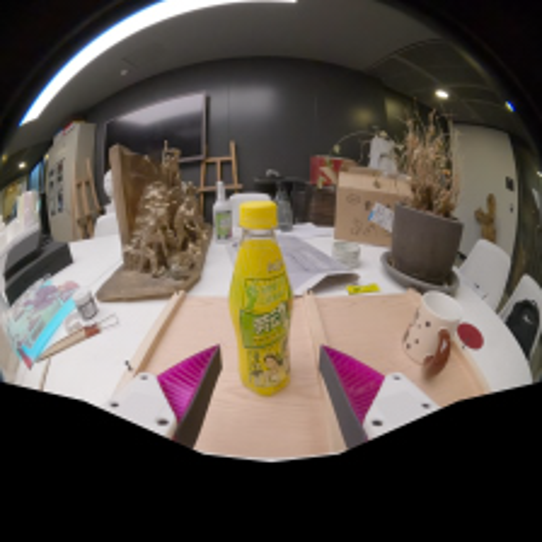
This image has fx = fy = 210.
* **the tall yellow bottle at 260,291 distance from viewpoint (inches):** 7.0
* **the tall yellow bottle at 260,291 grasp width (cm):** 5.5
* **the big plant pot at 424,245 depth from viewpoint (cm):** 41.0
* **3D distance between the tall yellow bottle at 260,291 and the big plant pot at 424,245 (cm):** 45.2
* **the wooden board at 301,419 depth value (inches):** 8.0
